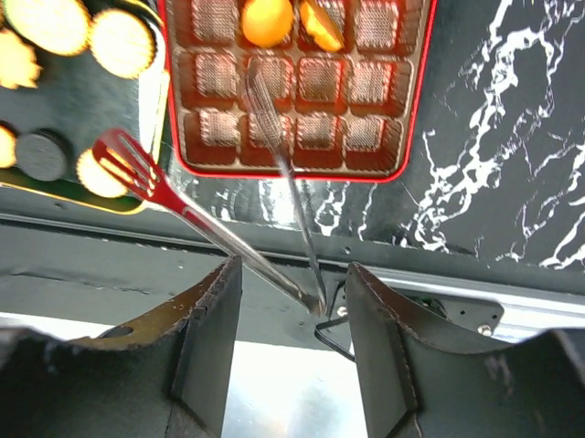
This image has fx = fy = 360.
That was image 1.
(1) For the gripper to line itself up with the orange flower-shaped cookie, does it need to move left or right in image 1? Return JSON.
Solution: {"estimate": "left"}
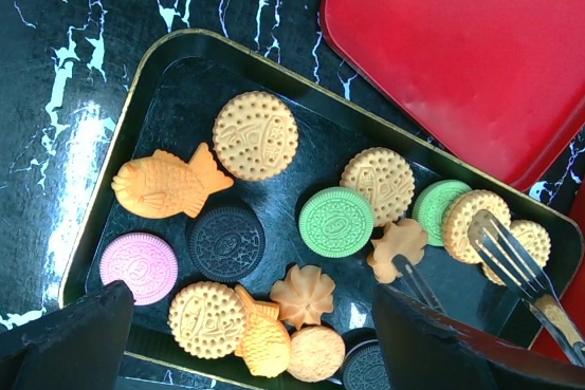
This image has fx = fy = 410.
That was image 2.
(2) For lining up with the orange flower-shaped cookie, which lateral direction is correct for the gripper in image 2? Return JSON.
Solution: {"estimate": "right"}
